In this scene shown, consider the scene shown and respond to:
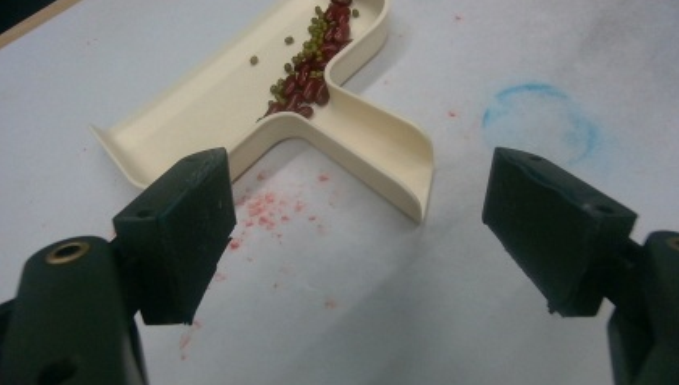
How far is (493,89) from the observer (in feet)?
0.559

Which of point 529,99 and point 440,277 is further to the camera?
point 529,99

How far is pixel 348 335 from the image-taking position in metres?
0.130

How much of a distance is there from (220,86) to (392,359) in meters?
0.183

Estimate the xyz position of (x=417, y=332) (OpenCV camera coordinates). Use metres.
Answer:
(0.028, 0.050, 0.125)

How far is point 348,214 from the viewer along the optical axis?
0.508ft

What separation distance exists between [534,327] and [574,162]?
7.0cm

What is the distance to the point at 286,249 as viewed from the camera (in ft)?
0.502

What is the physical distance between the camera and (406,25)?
208 millimetres

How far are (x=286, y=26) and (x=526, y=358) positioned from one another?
226mm

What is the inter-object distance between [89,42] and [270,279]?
276mm

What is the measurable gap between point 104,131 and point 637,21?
303 millimetres

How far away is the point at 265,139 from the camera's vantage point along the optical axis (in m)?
0.176

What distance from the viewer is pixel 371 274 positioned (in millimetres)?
139

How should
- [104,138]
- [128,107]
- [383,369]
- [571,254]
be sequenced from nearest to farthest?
[571,254], [383,369], [104,138], [128,107]

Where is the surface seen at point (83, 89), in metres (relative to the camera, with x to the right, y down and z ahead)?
(-0.186, -0.075, 0.255)

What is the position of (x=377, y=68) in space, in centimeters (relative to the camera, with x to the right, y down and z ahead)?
(2.1, -6.9, 19.6)

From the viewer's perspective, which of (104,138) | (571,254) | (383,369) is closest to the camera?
(571,254)

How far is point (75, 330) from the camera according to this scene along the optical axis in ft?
0.170

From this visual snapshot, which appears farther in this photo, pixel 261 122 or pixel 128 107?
pixel 128 107

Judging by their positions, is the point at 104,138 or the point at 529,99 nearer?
the point at 529,99

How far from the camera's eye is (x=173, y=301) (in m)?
0.075

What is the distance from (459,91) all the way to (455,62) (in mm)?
21
